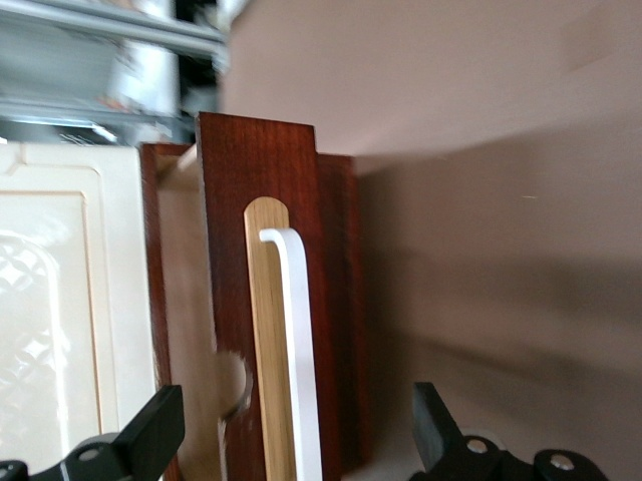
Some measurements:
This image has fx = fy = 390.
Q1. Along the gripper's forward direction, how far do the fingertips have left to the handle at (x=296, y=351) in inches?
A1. 2.0 inches more.

